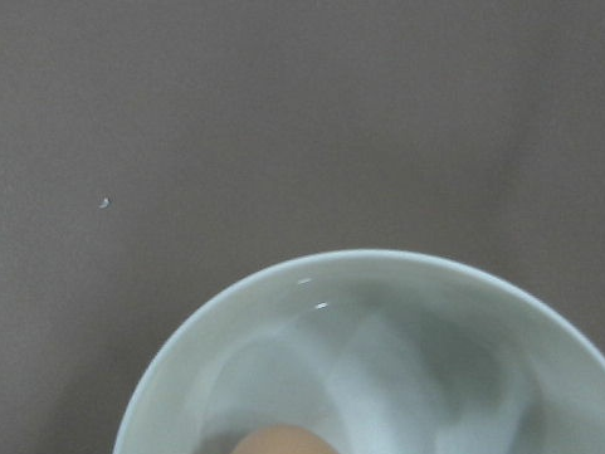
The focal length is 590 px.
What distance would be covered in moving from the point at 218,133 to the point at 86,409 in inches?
3.73

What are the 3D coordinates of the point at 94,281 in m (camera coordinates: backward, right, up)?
(-0.180, -0.065, -0.017)

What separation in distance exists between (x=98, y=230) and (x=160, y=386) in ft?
0.174

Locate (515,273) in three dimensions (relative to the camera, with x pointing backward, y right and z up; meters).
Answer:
(-0.170, 0.061, -0.013)

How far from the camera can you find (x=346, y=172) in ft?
0.568

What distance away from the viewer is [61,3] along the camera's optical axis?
18.0 centimetres

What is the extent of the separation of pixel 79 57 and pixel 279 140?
69 millimetres

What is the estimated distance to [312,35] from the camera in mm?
173

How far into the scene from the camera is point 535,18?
0.168 metres

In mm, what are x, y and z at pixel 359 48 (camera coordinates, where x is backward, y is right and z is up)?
(-172, 17, 53)

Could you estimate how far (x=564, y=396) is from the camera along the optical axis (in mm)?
158

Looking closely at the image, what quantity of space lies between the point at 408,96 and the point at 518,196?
0.043m

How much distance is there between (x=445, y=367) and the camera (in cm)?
17.2

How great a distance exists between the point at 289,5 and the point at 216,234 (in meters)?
0.073

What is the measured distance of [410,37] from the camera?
17.1cm

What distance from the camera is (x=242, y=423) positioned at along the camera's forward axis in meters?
0.175

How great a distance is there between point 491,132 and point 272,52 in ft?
0.224

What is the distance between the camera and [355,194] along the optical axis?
173 millimetres
